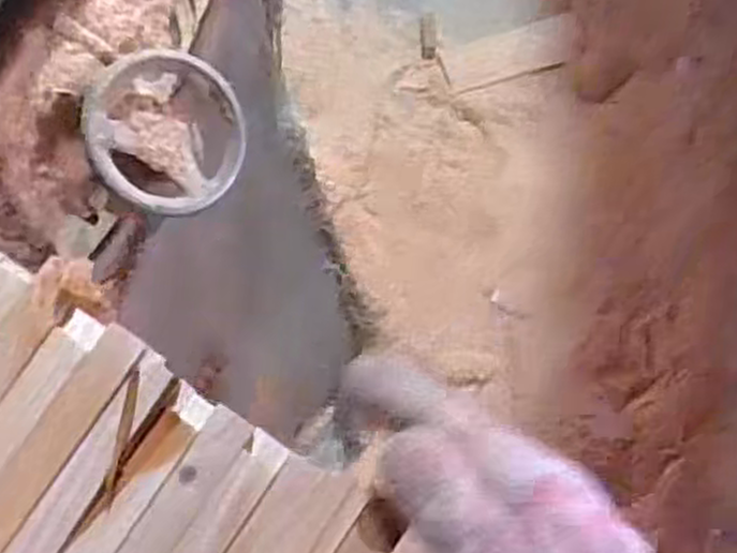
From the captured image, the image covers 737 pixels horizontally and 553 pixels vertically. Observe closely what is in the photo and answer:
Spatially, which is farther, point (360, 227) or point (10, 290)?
point (360, 227)

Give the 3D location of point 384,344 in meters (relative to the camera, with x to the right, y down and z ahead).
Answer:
(0.019, 0.095, 1.131)

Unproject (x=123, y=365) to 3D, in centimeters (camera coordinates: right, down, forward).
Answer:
(-10.3, 3.8, 34.2)

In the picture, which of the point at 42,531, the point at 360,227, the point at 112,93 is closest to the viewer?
the point at 42,531

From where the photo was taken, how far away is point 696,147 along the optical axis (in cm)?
125.6

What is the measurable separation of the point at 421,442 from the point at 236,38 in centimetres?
48.5

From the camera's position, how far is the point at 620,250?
1.232 metres

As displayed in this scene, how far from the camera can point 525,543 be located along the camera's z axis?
0.871 ft

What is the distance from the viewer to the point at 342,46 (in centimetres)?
127.0

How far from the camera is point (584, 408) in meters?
1.160

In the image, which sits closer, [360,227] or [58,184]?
[58,184]

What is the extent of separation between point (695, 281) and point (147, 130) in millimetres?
940

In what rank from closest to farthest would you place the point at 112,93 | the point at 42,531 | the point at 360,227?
1. the point at 42,531
2. the point at 112,93
3. the point at 360,227

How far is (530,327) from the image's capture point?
118.6cm

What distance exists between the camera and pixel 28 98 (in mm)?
493

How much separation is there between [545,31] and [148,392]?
1071mm

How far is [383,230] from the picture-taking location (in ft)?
3.884

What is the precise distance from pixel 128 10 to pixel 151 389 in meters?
0.281

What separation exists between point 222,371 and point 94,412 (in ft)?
2.114

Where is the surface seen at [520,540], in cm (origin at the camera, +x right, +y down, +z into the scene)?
(4.9, 8.6, 26.6)

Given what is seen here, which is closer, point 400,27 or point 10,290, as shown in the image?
point 10,290

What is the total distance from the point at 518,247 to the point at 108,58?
0.800 m

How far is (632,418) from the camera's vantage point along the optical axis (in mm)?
1178
